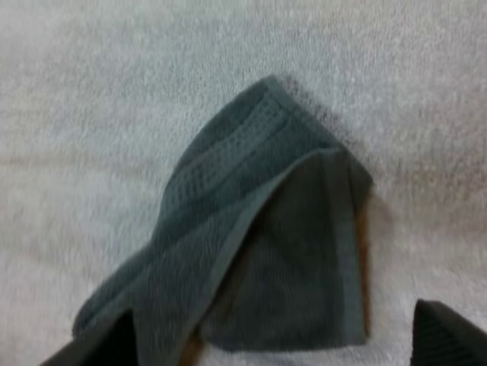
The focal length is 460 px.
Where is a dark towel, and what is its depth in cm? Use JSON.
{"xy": [247, 266], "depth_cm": 32.1}
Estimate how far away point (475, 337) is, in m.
0.09
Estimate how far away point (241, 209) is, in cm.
32.2
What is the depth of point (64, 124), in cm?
44.7
